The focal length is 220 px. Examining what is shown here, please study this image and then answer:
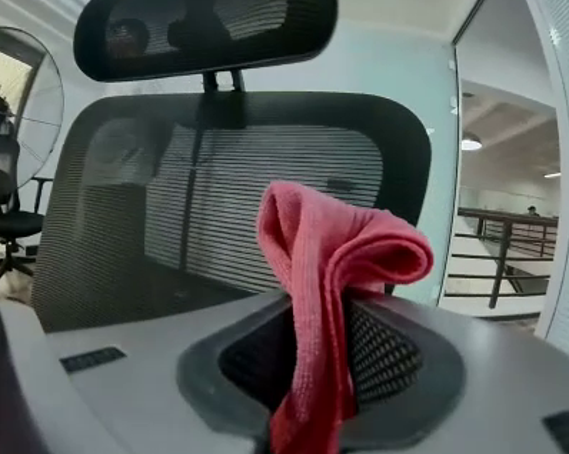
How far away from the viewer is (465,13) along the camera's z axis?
2.195 ft

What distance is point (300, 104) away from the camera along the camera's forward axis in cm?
20.0

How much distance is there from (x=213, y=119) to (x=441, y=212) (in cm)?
147.7

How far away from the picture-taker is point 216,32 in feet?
0.539

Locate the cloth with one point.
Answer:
(328, 254)

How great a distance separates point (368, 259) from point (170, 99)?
288 millimetres

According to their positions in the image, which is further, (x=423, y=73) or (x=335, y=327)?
(x=423, y=73)

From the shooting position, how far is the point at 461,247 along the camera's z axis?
4.793ft

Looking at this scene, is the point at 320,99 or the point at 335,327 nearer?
the point at 335,327

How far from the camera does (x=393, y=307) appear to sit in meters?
0.084

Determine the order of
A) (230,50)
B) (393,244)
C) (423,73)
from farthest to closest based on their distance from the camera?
1. (423,73)
2. (230,50)
3. (393,244)

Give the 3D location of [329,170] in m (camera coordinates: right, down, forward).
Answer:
(0.041, -0.052, 0.191)

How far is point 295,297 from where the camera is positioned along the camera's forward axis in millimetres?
95

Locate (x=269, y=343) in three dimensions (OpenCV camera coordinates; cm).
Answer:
(-0.8, 5.0, 9.1)

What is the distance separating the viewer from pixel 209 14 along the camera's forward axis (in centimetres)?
15.9

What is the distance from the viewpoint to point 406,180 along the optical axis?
0.165 m

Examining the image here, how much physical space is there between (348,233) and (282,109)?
0.555ft

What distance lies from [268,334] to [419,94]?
1.704 meters
